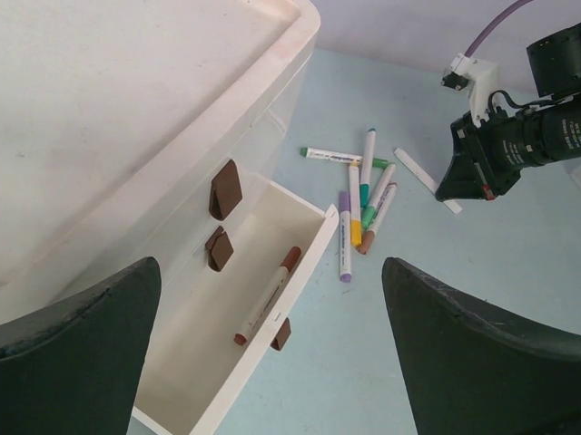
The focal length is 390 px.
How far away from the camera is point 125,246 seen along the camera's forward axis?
16.0cm

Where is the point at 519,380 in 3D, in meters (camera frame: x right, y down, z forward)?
(0.039, 0.028, 0.068)

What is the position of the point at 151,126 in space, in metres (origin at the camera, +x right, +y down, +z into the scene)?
(-0.070, -0.046, 0.193)

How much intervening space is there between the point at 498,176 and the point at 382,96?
258 mm

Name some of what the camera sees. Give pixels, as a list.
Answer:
- brown-capped marker (267, 294)

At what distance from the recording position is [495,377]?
0.07 m

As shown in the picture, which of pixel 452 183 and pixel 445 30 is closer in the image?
pixel 452 183

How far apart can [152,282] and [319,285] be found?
0.31 m

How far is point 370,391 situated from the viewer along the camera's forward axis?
0.39m

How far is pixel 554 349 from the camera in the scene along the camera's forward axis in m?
0.06

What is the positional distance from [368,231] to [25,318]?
0.42 metres

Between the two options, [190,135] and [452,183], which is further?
[452,183]

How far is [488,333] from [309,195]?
0.42 metres

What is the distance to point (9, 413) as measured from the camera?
0.06m

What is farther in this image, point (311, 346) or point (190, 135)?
point (311, 346)

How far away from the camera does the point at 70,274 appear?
14.1cm

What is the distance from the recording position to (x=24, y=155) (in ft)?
0.56

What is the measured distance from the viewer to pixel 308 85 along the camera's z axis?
0.61m
